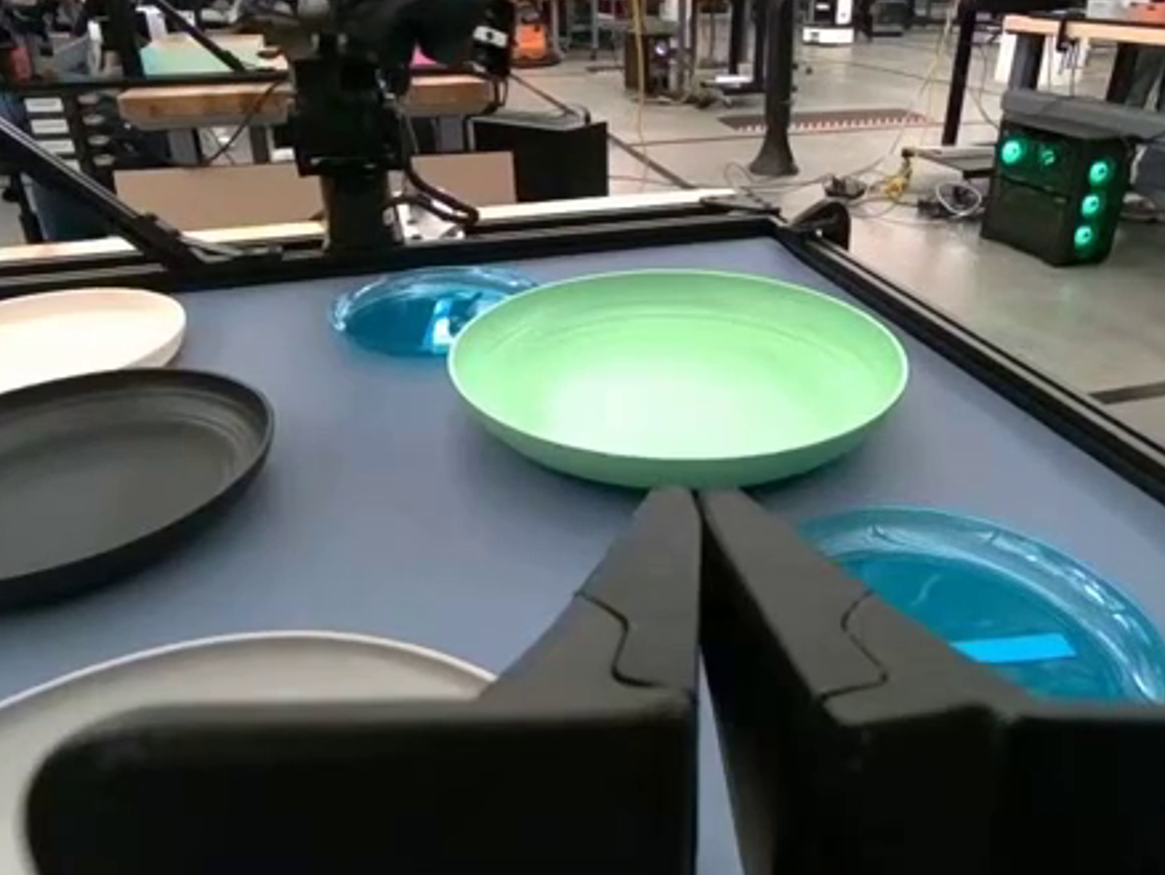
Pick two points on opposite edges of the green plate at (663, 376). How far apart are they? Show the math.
True size ≈ 25.3 cm
Edges: (453, 378), (905, 378)
Apparent size = 905 - 453 = 452 px
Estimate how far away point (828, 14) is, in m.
5.36
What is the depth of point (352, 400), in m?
0.55
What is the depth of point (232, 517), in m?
0.43
